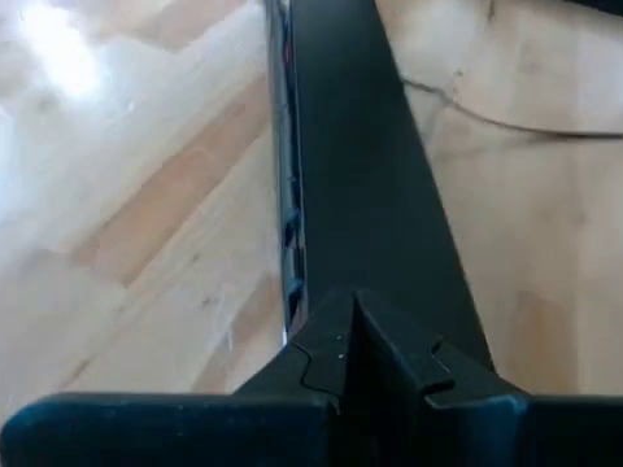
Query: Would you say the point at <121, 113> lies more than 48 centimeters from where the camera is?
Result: Nope
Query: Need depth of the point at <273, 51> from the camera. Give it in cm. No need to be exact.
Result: 30 centimeters
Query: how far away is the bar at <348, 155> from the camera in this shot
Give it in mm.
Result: 155 millimeters
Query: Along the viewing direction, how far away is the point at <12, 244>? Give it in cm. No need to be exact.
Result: 17 centimeters
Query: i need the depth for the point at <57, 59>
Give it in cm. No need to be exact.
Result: 26 centimeters
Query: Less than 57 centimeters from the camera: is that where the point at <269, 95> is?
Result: Yep
